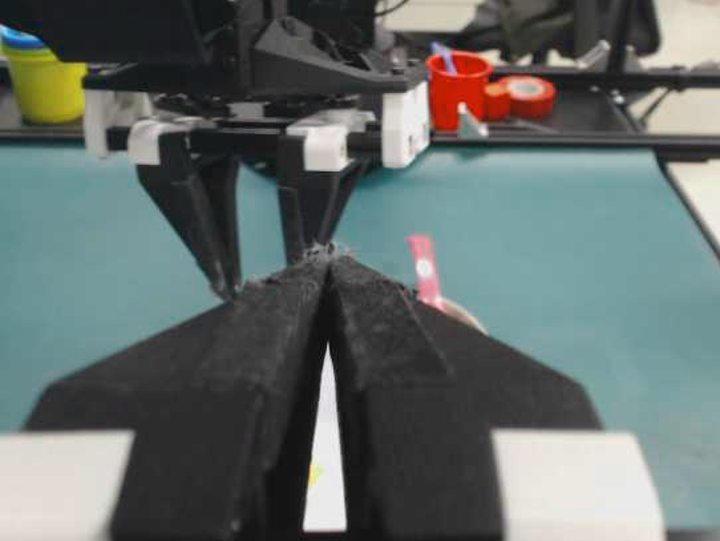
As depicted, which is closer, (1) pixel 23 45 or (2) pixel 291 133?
(2) pixel 291 133

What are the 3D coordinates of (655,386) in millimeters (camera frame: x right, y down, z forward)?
(191, 74, 555)

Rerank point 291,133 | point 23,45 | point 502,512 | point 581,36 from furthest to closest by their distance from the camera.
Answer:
point 581,36 → point 23,45 → point 291,133 → point 502,512

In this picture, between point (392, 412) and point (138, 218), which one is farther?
point (138, 218)

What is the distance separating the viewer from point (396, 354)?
7.4cm

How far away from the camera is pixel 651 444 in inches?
20.20

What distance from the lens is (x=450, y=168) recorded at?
777 millimetres

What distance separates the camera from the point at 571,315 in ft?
2.001

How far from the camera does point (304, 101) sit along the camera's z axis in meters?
0.340

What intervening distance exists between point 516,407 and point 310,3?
64.0cm

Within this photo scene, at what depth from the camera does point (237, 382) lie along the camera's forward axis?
6.7cm

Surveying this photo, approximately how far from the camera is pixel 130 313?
0.592 m

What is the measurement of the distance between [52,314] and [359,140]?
0.344m

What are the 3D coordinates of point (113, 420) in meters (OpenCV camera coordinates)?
(-0.018, 0.011, 0.061)

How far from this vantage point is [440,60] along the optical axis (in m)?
0.879

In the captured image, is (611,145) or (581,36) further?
(581,36)

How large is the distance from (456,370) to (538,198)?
0.691 meters

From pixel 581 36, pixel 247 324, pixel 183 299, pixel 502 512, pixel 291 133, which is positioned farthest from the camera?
pixel 581 36

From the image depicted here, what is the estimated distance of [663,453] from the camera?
0.508m

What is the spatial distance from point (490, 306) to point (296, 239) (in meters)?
0.295

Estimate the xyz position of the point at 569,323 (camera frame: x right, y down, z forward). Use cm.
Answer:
(14.7, 3.7, 60.2)

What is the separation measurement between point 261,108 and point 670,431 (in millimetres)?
334

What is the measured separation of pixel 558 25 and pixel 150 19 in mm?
1565
